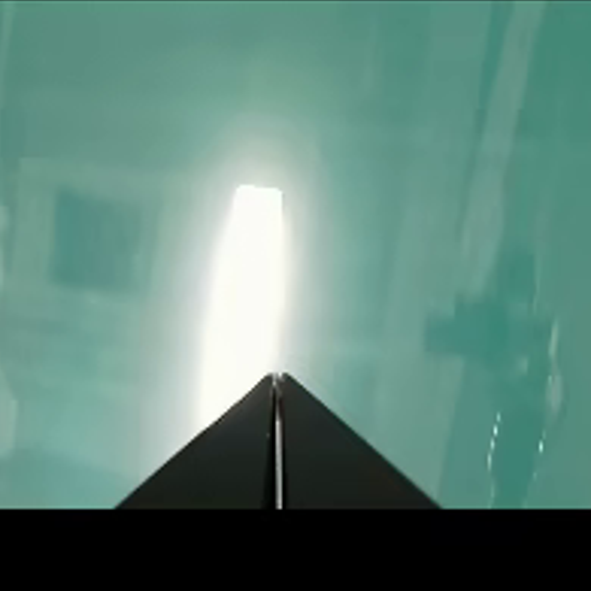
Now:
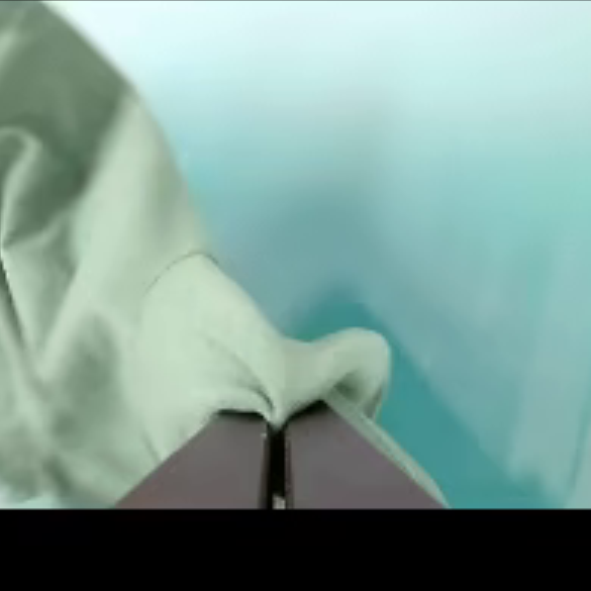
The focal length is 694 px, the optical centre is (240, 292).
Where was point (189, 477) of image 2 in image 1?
on the gripper
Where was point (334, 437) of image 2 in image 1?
on the gripper
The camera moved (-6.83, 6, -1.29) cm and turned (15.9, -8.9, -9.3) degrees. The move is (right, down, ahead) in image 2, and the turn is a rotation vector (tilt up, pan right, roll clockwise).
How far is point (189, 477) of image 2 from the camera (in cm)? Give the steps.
Same point in image 1: it moves with the camera, so can't triangulate
Depth: about 11.3 cm
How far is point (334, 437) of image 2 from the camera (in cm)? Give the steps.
Same point in image 1: it moves with the camera, so can't triangulate
Depth: about 12.8 cm
